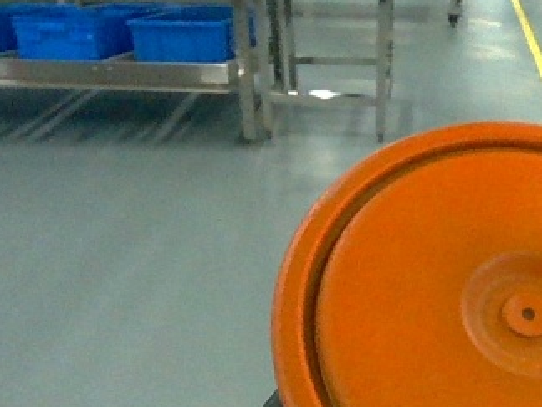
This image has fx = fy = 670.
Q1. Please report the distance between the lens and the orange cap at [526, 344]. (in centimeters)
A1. Around 6.2 centimeters

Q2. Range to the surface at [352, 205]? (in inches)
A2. Around 2.7 inches

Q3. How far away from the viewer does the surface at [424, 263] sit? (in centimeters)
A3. Around 6.5 centimeters

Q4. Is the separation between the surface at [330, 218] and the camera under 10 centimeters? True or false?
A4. True

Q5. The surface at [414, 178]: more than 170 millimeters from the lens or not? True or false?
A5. False

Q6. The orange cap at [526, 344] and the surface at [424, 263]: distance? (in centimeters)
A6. Around 1.3 centimeters

